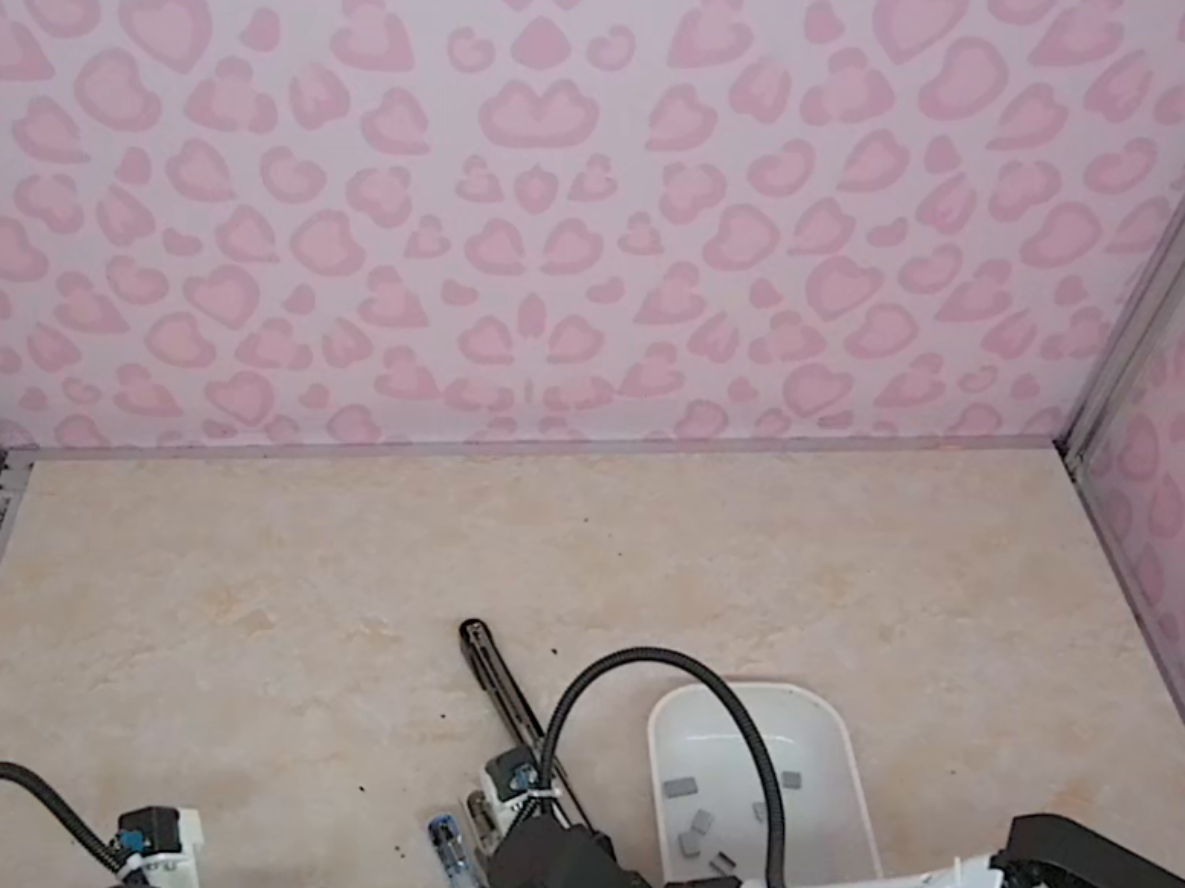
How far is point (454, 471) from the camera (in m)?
1.22
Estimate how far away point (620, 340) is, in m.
1.16
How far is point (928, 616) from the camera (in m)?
1.09
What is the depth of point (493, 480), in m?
1.21
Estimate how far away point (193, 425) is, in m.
1.25
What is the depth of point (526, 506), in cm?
119.6
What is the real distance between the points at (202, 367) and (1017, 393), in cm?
86.1
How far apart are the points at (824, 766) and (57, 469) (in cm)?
84.0
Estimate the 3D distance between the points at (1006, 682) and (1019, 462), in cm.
30.0
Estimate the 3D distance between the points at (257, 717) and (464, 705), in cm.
18.7
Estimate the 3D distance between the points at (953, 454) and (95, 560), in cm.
91.0
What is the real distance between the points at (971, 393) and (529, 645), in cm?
56.1
